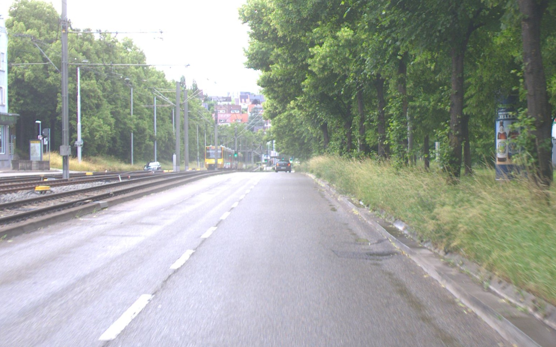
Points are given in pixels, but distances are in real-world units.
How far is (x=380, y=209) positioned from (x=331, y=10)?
15.7ft

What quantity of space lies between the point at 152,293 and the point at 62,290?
110 cm

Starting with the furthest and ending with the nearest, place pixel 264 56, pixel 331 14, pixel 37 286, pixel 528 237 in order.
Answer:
pixel 264 56
pixel 331 14
pixel 37 286
pixel 528 237

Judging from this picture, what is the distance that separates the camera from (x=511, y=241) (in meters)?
12.7

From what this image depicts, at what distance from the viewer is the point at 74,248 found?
1923 centimetres

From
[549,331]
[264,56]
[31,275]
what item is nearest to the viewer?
[549,331]

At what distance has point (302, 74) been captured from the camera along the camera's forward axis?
58.8 meters

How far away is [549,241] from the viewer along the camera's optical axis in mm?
11321

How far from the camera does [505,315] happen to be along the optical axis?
10.8 m

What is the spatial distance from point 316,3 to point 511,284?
17442mm

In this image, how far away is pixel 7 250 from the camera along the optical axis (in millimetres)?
18415

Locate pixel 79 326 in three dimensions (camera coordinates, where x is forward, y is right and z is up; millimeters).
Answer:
(10752, -1733, -1327)

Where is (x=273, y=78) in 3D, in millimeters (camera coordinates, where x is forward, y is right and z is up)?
(65099, -263, 5019)

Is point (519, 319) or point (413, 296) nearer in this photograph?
point (519, 319)

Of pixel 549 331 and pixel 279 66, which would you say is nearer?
pixel 549 331

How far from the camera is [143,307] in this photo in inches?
473

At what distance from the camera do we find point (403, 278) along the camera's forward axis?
15.5 m

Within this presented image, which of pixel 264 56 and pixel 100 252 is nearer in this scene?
pixel 100 252

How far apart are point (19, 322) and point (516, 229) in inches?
209

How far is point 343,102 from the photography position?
65.9 meters

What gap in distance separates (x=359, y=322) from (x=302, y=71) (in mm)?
47868

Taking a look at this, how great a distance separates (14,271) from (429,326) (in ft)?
20.6

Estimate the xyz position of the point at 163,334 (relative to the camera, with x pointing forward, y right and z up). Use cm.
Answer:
(1039, -97, -135)
